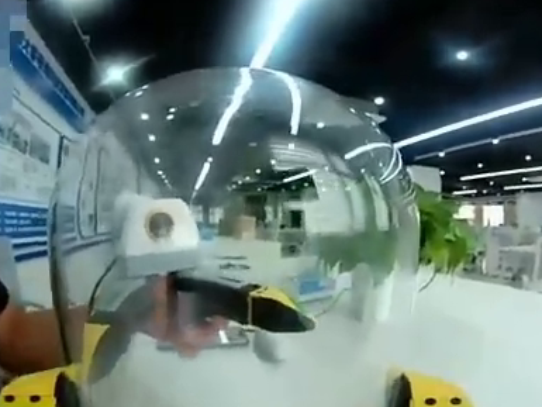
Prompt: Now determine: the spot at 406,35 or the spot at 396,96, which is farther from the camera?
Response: The spot at 396,96

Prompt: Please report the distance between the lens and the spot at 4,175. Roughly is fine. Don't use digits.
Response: One hundred forty-three centimetres

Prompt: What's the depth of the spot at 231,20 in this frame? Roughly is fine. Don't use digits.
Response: Two hundred thirty-eight centimetres

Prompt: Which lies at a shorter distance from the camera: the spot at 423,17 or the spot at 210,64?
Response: The spot at 423,17

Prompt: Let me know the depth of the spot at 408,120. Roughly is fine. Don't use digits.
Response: Four hundred centimetres

